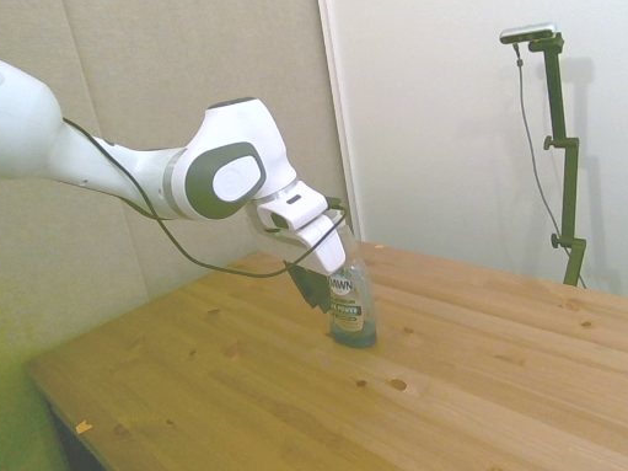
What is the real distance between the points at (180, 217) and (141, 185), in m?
0.07
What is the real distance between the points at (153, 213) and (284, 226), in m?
0.17
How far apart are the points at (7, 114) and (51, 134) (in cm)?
4.4
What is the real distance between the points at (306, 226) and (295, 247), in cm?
6.1
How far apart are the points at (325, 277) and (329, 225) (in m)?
0.11
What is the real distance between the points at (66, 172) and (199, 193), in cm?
14.7
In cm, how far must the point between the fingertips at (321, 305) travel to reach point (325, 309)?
3.0
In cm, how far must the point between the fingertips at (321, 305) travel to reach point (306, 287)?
3.8
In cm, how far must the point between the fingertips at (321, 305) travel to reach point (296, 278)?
5.9
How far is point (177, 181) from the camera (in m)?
0.57
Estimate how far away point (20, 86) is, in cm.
42.2
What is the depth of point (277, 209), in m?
0.65
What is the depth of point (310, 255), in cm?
66.6
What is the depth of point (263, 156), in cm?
63.7
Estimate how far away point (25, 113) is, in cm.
42.0
